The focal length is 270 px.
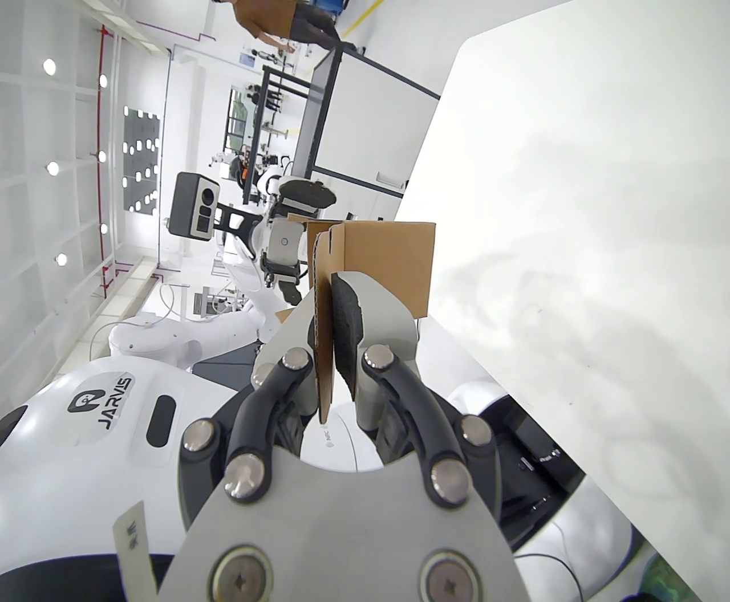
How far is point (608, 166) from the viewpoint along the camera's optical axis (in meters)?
0.33

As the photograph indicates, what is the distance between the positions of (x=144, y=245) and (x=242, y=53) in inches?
185.12

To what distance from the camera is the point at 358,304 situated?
10.2 cm

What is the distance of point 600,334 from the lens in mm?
324

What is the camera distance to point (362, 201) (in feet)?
3.57

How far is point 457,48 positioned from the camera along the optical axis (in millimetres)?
1720

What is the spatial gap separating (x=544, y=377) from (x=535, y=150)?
36.3 centimetres

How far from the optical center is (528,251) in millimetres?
426

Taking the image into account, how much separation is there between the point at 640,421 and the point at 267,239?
47.0cm

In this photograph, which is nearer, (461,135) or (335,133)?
(461,135)

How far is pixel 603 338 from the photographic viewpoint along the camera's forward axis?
1.049 ft

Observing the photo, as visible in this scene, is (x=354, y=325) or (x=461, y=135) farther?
(x=461, y=135)

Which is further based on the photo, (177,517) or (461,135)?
(461,135)

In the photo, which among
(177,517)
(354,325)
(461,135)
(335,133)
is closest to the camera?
(354,325)

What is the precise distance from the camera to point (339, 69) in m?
0.85

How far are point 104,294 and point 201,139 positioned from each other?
3.97m

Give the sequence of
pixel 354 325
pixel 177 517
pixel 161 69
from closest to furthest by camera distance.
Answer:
pixel 354 325 → pixel 177 517 → pixel 161 69

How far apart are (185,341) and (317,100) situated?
3.060 ft

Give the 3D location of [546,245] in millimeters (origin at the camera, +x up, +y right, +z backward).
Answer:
(71, 287, -401)

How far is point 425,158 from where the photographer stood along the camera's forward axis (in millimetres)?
715

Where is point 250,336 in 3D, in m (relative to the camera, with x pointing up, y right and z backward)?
(-0.092, -0.225, -0.576)

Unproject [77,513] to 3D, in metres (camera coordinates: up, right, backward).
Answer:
(-0.187, -0.236, -0.205)

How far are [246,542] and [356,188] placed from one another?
110.2cm
